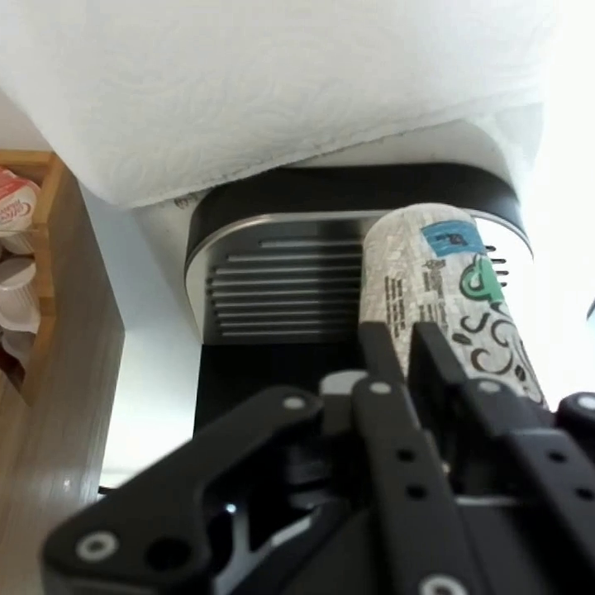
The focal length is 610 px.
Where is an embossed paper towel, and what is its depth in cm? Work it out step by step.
Position in the image: (183, 93)
Endpoints: (16, 102), (530, 102)
Size in the image = 530 − 16 = 514 px
True size ≈ 24.4 cm
Depth = focal length × true size / size in the image = 610 × 24.4 / 514 = 29.0 cm
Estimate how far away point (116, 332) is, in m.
0.43
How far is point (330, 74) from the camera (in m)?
0.28
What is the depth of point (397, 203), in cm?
30.5
